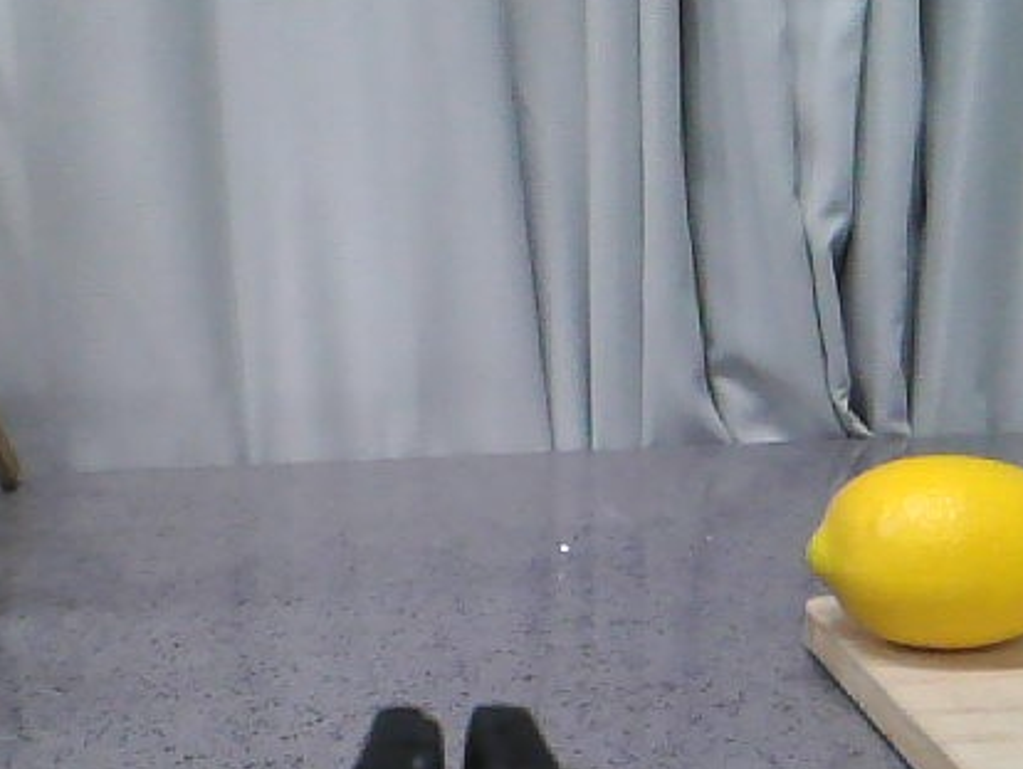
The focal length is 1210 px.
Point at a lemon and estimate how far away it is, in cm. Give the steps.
Position in the image: (950, 552)
Opposite edges: (951, 456), (951, 646)
Size in pixels = 646 - 456 = 190 px
True size ~ 6.2 cm
Depth = focal length * true size / size in pixels = 1210 * 6.2 / 190 = 39.5 cm
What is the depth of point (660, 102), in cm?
71.9
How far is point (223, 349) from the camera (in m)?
0.771
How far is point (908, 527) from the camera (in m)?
0.385
